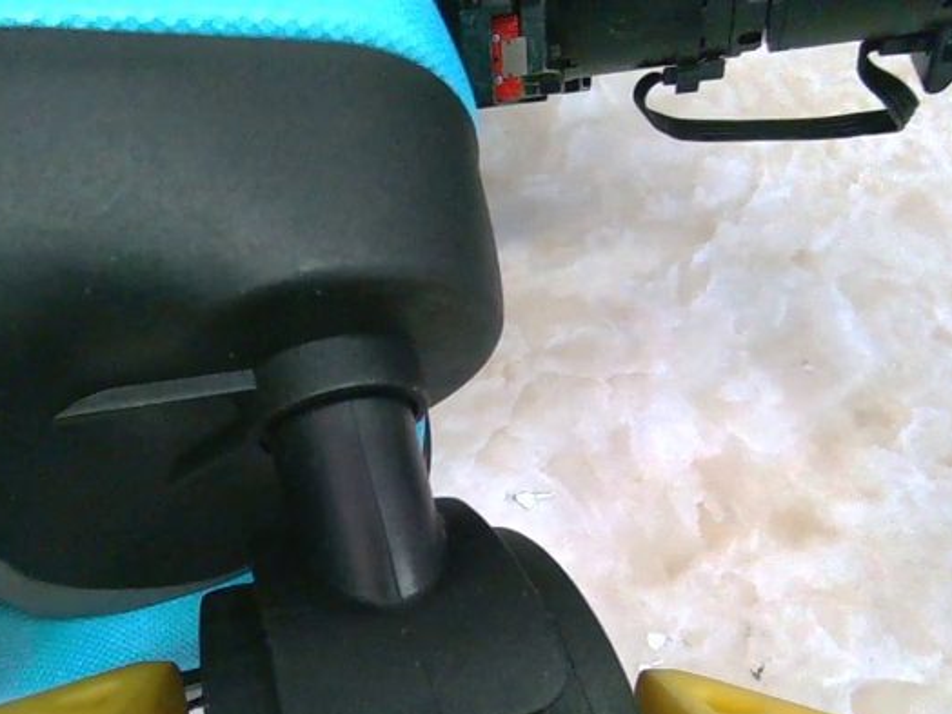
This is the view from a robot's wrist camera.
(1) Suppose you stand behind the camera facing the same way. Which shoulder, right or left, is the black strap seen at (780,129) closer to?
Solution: Right
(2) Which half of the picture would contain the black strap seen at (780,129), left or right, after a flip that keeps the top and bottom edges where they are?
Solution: Left
